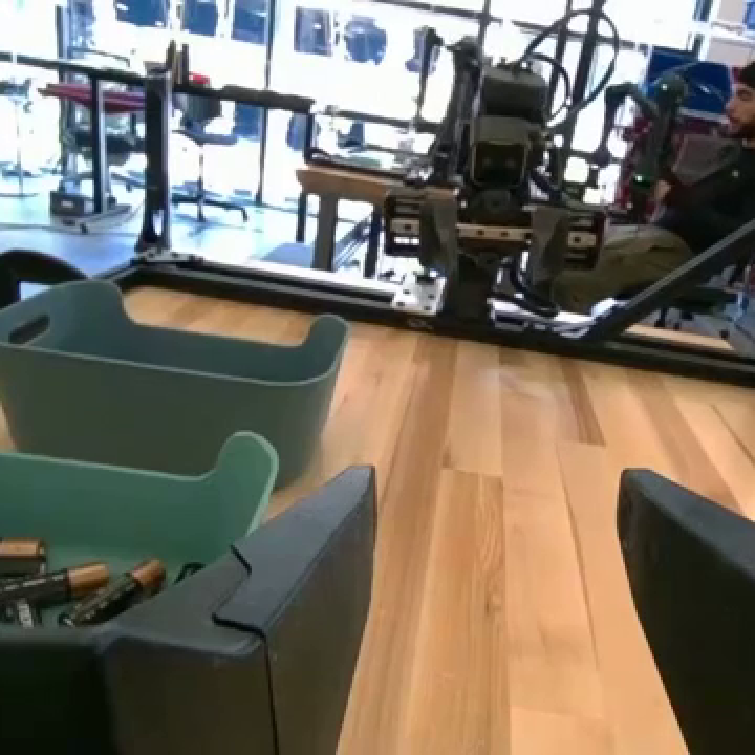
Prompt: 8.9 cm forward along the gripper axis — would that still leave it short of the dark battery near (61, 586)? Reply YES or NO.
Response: YES.

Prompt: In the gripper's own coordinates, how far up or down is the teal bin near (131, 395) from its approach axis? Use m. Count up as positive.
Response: -0.077

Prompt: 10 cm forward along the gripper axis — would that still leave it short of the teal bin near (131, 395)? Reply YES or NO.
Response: YES.

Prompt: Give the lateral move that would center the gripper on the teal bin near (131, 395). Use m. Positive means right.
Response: -0.183

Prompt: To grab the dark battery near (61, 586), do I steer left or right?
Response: left

